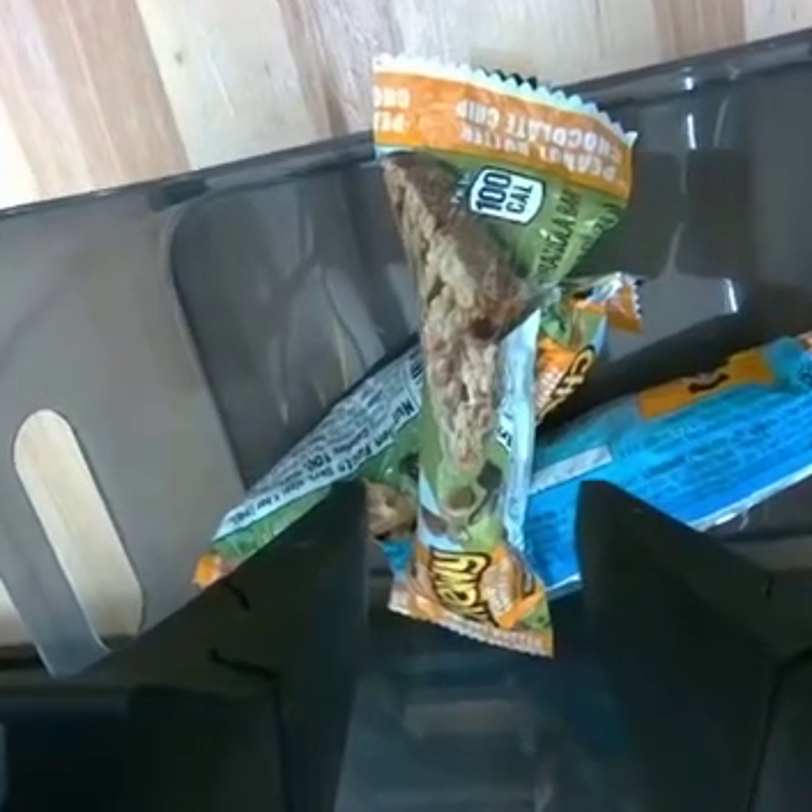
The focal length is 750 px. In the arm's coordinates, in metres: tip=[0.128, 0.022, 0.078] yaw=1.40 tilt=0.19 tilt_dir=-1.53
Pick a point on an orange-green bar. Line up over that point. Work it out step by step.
Orange-green bar: pixel (477, 330)
Where the gripper would land: (504, 431)
Offset right in the image: about -0.005 m
Offset up in the image: about 0.022 m
Image right, in the arm's axes = (cos(yaw), sin(yaw)) = (cos(1.40), sin(1.40)) = (0.170, 0.985)
Image up, in the arm's axes = (-sin(yaw), cos(yaw)) = (-0.985, 0.170)
Move = offset right * image right + offset up * image up = -0.005 * (0.170, 0.985) + 0.022 * (-0.985, 0.170) = (-0.023, -0.001) m
New position = tip + move = (0.128, 0.022) + (-0.023, -0.001) = (0.105, 0.021) m
Distance to move = sqrt((-0.023)^2 + (-0.001)^2) = 0.023 m
Already lined up (within 0.02 m)? 0.023 >= 0.02, so no
